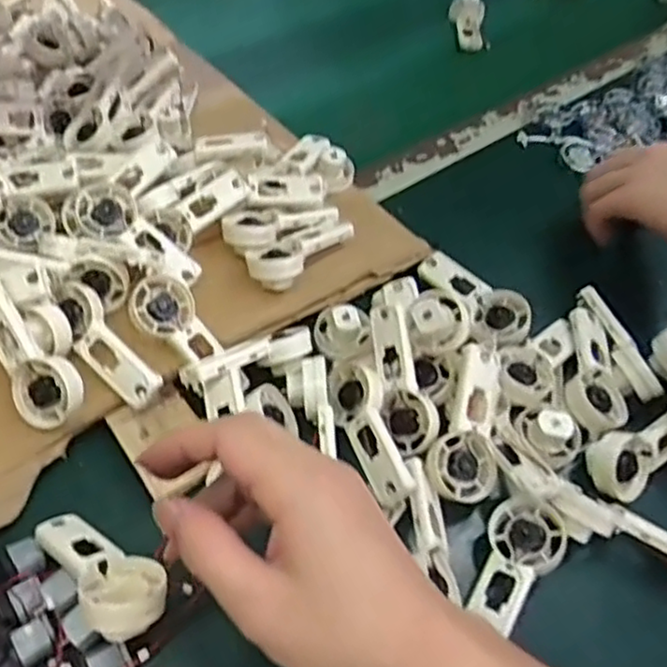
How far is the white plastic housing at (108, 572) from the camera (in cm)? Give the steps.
Edges: (70, 513), (143, 633)
Real size ≈ 6.9 cm
Size in the image = √((143 - 70)² + (633 - 513)²) = 140 px
Focal length ≈ 700 px
Distance = focal length × real size / size in the image = 700 × 6.9 / 140 = 34.5 cm
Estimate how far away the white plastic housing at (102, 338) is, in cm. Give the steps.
Edges: (59, 287), (149, 403)
Real size ≈ 9.0 cm
Size in the image = √((149 - 59)² + (403 - 287)²) = 147 px
Distance = focal length × real size / size in the image = 700 × 9.0 / 147 = 42.9 cm
